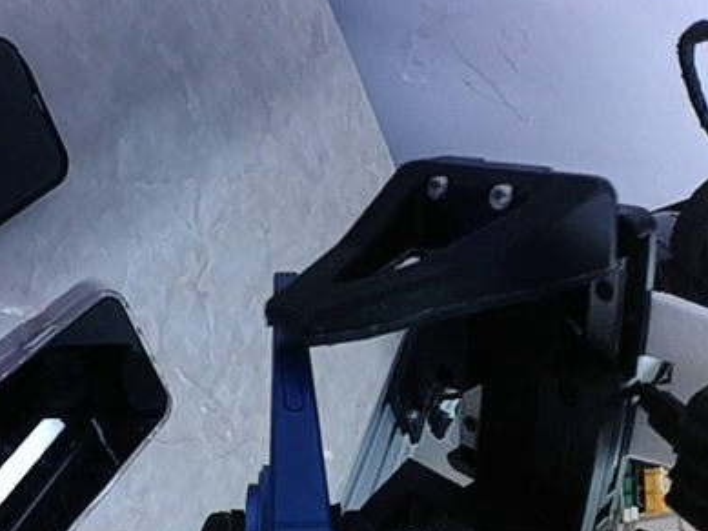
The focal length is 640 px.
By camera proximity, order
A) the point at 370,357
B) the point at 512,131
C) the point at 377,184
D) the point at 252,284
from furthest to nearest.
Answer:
the point at 512,131, the point at 377,184, the point at 370,357, the point at 252,284

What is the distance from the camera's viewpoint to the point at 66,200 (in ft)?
0.926

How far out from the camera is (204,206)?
1.258 feet

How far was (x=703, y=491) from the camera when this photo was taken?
0.422 feet

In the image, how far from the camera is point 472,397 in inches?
7.96

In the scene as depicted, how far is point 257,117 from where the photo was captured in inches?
18.10

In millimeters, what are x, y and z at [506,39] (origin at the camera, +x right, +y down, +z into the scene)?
(177, -251, 683)

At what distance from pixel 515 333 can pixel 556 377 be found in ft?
0.060

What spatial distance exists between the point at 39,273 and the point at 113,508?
0.116 meters

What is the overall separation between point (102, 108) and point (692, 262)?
11.28 inches

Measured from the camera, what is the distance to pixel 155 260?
334 mm

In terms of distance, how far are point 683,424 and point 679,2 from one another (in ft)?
2.084

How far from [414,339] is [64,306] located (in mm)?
433

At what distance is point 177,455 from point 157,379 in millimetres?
48

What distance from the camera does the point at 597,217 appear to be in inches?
5.66

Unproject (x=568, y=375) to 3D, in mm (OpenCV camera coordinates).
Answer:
(59, 30, 169)

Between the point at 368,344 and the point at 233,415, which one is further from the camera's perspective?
the point at 368,344

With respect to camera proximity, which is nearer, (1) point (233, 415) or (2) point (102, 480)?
(2) point (102, 480)

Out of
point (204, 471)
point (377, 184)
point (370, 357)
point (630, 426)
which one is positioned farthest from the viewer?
point (377, 184)

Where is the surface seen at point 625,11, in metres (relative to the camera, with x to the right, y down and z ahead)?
(0.306, -0.271, 0.630)

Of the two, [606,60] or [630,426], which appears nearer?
[630,426]

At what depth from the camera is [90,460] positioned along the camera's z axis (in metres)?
0.259

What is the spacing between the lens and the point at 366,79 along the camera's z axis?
75.1 cm
